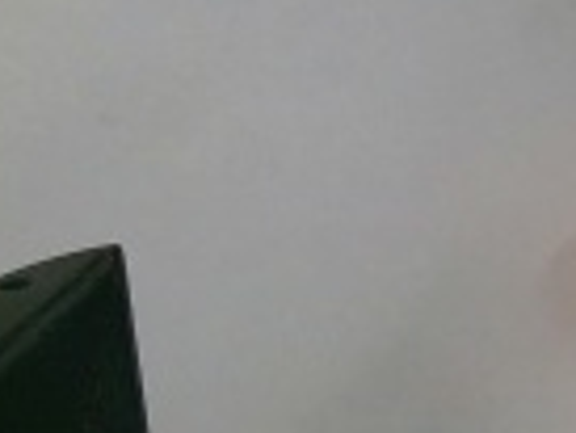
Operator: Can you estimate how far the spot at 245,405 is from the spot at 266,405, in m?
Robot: 0.004 m
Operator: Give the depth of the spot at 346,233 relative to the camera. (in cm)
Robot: 21.0 cm
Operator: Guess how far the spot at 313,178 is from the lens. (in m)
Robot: 0.219 m
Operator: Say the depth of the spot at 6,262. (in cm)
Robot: 20.0 cm
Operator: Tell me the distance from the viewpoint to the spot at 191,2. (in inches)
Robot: 9.9 in
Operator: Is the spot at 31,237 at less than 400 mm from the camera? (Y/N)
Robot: Y
